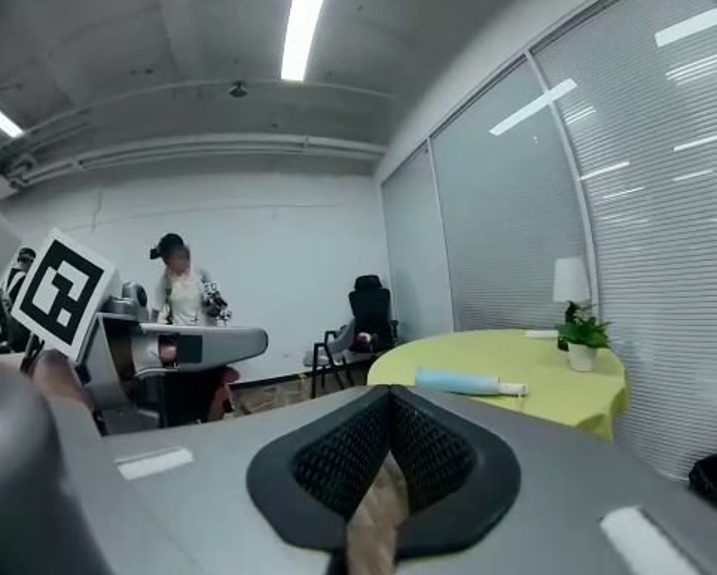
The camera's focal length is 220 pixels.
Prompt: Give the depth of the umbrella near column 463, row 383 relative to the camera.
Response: Maybe 0.6 meters.

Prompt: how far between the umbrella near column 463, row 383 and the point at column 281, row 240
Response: ~2.5 meters

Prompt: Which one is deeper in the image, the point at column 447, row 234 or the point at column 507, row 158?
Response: the point at column 447, row 234

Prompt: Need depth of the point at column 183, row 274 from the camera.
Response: Roughly 1.5 meters from the viewpoint.

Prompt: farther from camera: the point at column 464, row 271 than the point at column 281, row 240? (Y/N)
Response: N

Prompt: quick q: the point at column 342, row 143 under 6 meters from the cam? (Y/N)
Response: Y

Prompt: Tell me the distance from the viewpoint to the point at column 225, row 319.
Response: It's roughly 1.5 meters from the lens.

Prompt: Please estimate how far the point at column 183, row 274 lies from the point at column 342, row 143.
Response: It's about 2.1 meters.

